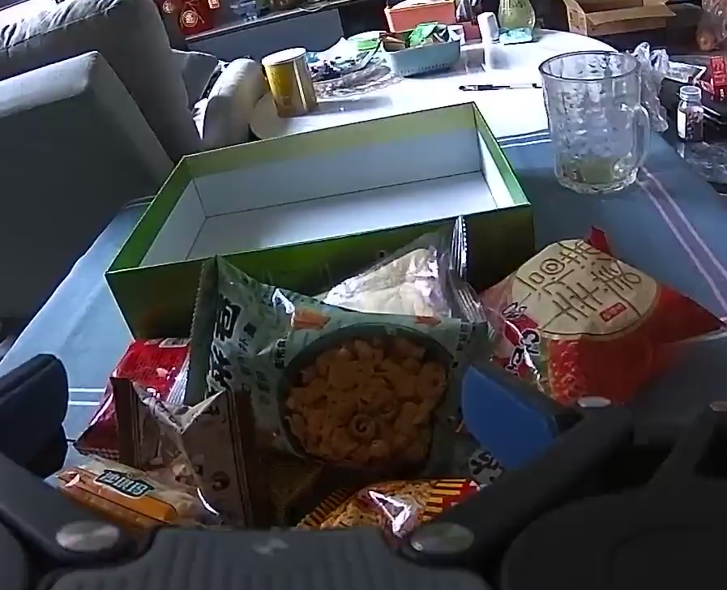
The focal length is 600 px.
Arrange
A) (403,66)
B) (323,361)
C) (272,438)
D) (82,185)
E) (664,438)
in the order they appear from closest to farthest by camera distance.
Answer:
(664,438) < (323,361) < (272,438) < (82,185) < (403,66)

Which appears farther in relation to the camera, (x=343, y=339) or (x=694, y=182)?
(x=694, y=182)

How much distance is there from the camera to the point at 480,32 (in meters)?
1.294

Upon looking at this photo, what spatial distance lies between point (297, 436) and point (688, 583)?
220mm

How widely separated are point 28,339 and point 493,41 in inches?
46.16

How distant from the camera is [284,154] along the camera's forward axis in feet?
1.739

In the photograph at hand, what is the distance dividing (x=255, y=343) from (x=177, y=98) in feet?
2.147

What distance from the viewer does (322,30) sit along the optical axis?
235.6 cm

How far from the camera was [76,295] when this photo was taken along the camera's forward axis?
1.613ft

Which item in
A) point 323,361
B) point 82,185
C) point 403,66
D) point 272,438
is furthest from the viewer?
point 403,66

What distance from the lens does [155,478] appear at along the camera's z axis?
0.870 ft

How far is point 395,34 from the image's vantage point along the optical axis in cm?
121.5

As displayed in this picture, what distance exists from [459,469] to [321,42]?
2.414 metres

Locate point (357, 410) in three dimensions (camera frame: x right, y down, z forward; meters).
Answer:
(-0.002, 0.049, 0.252)

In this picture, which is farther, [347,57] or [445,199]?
[347,57]

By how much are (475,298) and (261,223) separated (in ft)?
0.937

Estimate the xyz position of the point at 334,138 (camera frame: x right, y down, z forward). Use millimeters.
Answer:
(-25, -139, 523)

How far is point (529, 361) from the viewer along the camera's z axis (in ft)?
0.924

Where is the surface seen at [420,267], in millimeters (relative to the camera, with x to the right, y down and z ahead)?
(31, -14, 324)

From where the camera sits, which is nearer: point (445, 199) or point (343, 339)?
point (343, 339)

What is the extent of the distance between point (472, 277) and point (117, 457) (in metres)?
0.234

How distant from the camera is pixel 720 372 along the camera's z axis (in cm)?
28.7

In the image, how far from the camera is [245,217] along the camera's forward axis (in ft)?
1.803
